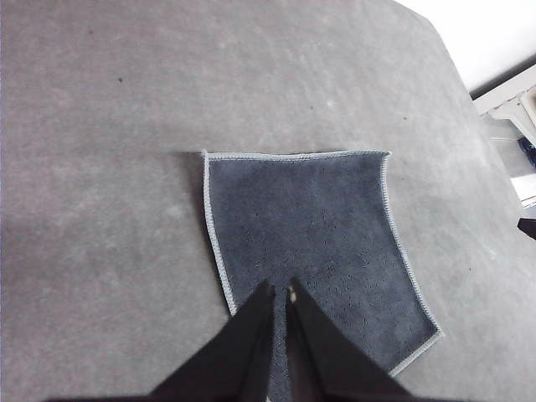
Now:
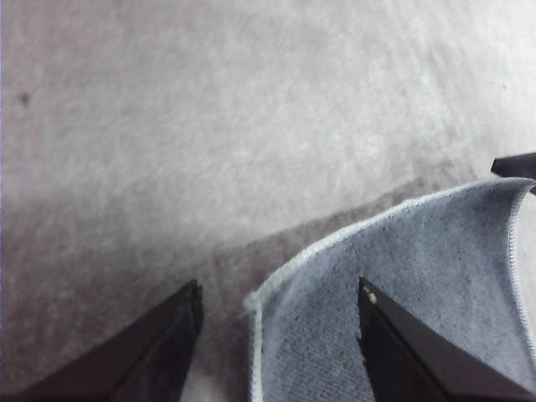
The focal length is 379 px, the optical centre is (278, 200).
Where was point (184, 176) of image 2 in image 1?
[179, 118]
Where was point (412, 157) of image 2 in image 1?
[315, 140]
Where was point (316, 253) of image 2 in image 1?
[241, 158]
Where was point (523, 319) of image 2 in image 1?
[399, 246]
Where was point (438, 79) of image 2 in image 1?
[340, 104]
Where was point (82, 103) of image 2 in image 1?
[138, 84]
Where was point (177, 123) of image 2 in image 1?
[177, 98]
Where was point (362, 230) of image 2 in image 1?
[272, 161]
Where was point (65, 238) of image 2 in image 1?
[131, 128]
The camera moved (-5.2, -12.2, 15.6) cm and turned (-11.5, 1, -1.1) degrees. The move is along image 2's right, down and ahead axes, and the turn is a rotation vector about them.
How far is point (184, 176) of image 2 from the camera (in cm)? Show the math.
Match in image 1: (179, 118)
Lens distortion: small
Without the rotation = (179, 118) rotated by (11.5, -1, 1.1) degrees = (167, 31)
Shift in y = 31 - 176 = -145 px
Pixels from centre = 31 - 200 = -169 px
Depth = (focal length * move down - pixels from centre * move ahead) / shift = (379 * (-12.2) - (-169) * 15.6) / (-145) = (-4623.8 - (-2636.4)) / (-145) = -1987.4 / (-145) = 13.7 cm
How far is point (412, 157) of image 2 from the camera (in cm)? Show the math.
Match in image 1: (315, 140)
Lens distortion: small
Without the rotation = (315, 140) rotated by (11.5, -1, 1.1) degrees = (312, 59)
Shift in x = 312 - 412 = -100 px
Pixels from centre = 312 - 278 = 34 px
Depth = (focal length * move right - pixels from centre * move ahead) / shift = (379 * (-5.2) - 34 * 15.6) / (-100) = (-1970.8 - 530.4) / (-100) = -2501.2 / (-100) = 25.0 cm
